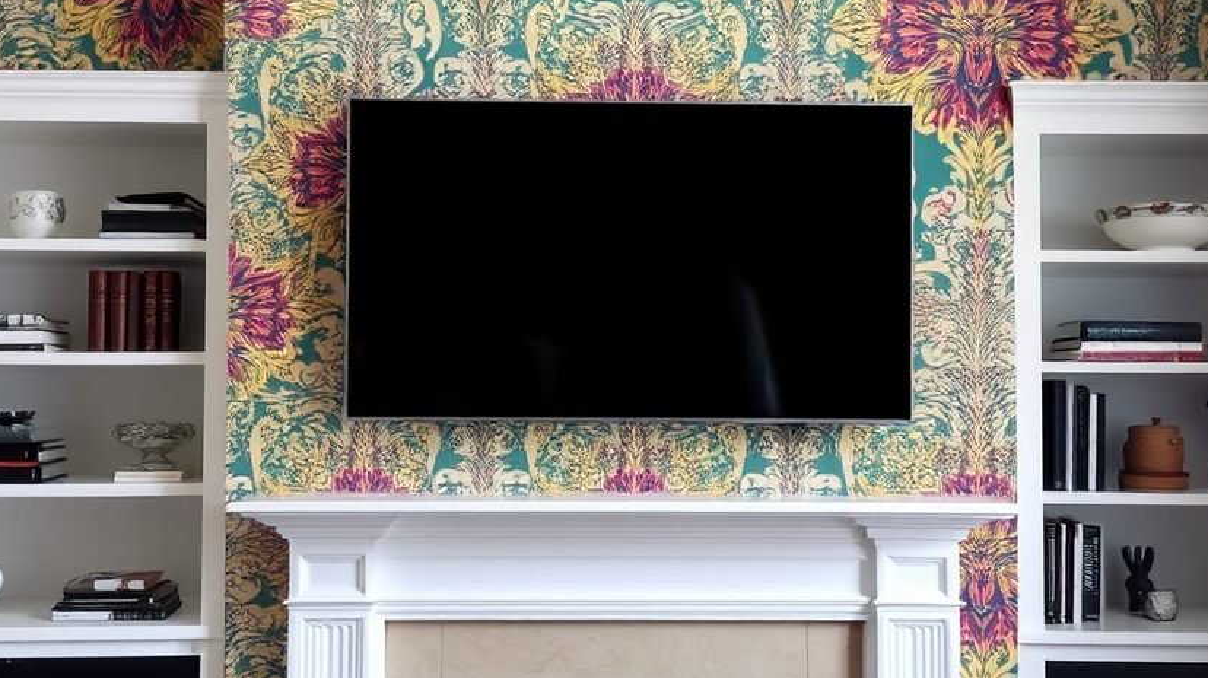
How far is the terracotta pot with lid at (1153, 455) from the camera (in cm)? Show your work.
Opposite edges: (1155, 418), (1155, 491)
Actual size ≈ 15.4 cm
Size in the image = 491 - 418 = 73 px
Focal length ≈ 1600 px
Depth = focal length * actual size / size in the image = 1600 * 15.4 / 73 = 337.5 cm
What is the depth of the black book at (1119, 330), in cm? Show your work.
Opposite edges: (1054, 331), (1202, 331)
Actual size ≈ 30.7 cm
Size in the image = 1202 - 1054 = 148 px
Depth = focal length * actual size / size in the image = 1600 * 30.7 / 148 = 331.9 cm
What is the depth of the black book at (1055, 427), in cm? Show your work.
Opposite edges: (1056, 378), (1056, 491)
Actual size ≈ 23.6 cm
Size in the image = 491 - 378 = 113 px
Depth = focal length * actual size / size in the image = 1600 * 23.6 / 113 = 334.2 cm
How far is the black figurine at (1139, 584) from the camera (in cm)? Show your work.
Opposite edges: (1137, 546), (1142, 614)
Actual size ≈ 14.5 cm
Size in the image = sqrt((1142 - 1137)^2 + (614 - 546)^2) = 68 px
Depth = focal length * actual size / size in the image = 1600 * 14.5 / 68 = 341.2 cm
